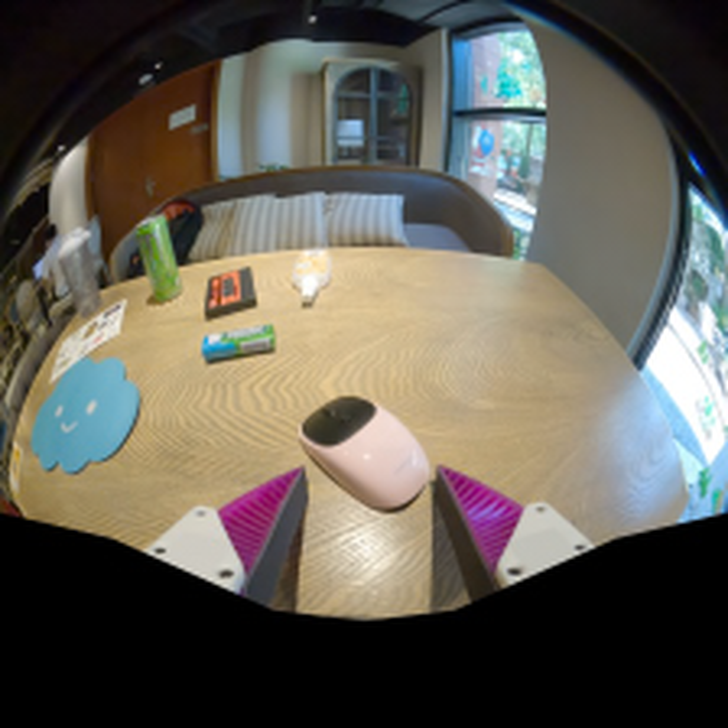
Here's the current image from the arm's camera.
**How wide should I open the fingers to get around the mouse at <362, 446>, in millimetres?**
62 millimetres

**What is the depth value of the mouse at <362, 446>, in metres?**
0.191 metres

